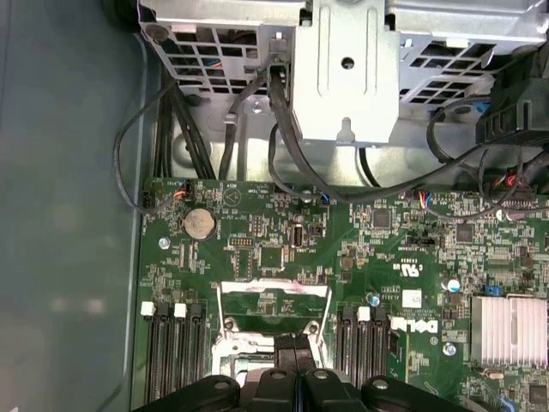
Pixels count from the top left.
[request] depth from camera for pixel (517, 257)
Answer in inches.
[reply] Approximately 9.1 in
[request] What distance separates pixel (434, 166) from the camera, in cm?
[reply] Approximately 24.8 cm
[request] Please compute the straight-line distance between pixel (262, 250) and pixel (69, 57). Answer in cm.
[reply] Approximately 15.0 cm
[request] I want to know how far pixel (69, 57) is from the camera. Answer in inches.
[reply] Approximately 5.9 in
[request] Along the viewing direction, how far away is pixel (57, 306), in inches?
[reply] Approximately 5.8 in
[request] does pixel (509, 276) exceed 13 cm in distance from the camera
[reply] Yep
